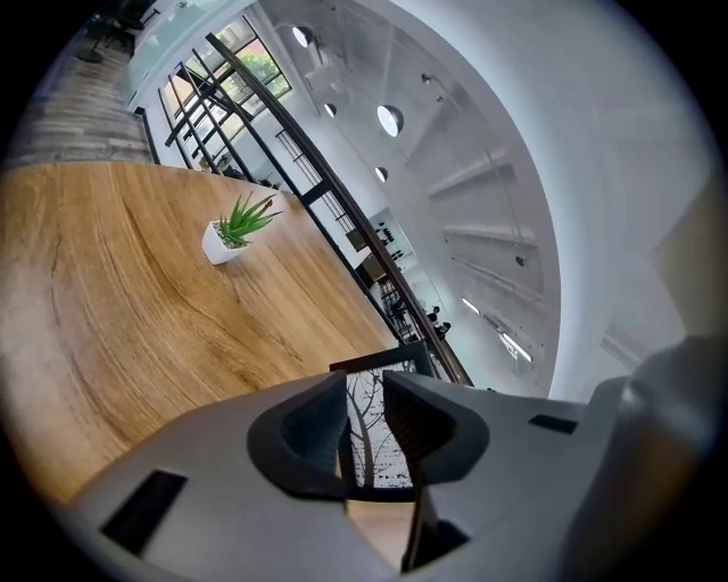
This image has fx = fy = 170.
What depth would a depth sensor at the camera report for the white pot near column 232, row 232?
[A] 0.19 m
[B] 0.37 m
A

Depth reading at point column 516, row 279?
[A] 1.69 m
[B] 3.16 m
B

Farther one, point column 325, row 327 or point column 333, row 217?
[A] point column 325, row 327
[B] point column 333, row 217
B

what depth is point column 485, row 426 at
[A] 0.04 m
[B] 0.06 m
A

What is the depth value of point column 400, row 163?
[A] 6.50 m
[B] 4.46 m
B

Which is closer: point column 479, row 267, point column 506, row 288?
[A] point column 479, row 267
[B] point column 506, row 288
B

